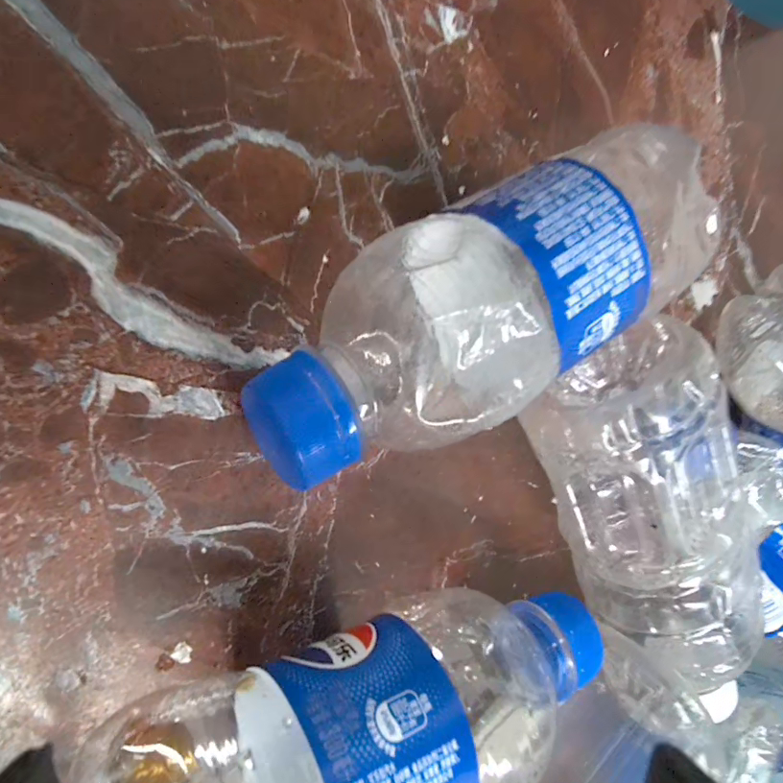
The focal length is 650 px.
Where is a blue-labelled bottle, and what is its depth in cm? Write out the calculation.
Position in the image: (490, 291)
Edge pixels: (440, 212), (527, 402)
Apparent size = sqrt((527 - 440)^2 + (402 - 212)^2) = 209 px
Actual size: about 5.2 cm
Distance from the camera = focal length * actual size / apparent size = 650 * 5.2 / 209 = 16.2 cm
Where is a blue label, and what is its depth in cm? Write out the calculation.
Position in the image: (560, 211)
Edge pixels: (523, 172), (622, 328)
Apparent size = sqrt((622 - 523)^2 + (328 - 172)^2) = 185 px
Actual size: about 4.9 cm
Distance from the camera = focal length * actual size / apparent size = 650 * 4.9 / 185 = 17.2 cm
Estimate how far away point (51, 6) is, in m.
0.145
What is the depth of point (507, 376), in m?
0.163
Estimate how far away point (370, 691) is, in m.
0.158
